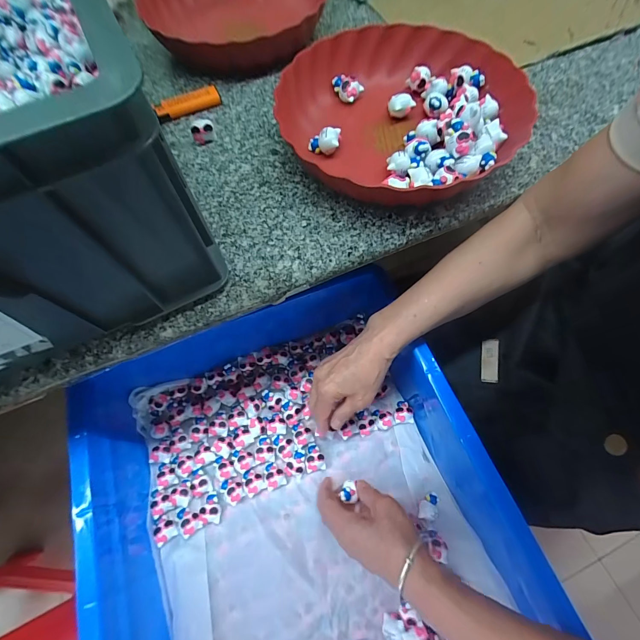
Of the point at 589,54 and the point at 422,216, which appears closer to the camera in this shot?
the point at 422,216

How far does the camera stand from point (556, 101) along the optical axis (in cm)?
37.7

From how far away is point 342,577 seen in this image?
38.5cm

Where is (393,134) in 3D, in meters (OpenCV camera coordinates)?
(0.080, -0.203, 0.362)

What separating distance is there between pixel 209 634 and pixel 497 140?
1.963ft

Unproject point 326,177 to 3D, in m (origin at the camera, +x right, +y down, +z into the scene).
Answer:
(0.006, -0.123, 0.285)

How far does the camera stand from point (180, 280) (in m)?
0.266

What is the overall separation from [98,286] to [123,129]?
0.403 ft

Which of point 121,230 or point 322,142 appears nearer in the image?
point 121,230

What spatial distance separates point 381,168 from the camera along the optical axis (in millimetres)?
344

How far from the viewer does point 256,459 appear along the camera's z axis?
43.0 cm

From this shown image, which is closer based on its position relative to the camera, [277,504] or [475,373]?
[277,504]

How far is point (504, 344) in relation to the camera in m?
0.455

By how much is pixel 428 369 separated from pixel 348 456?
6.55 inches

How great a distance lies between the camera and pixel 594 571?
75.6 cm

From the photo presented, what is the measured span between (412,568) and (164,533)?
0.292 meters

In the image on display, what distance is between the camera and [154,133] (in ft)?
0.553

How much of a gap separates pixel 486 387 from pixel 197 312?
0.386m

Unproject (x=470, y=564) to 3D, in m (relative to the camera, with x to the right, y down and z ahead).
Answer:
(0.170, 0.275, 0.371)

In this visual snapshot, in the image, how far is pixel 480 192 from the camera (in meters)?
0.326

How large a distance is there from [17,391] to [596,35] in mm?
733

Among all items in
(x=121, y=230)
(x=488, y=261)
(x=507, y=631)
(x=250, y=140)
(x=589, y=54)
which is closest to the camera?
(x=121, y=230)

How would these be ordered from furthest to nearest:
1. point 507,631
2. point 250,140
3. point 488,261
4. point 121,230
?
1. point 250,140
2. point 488,261
3. point 507,631
4. point 121,230
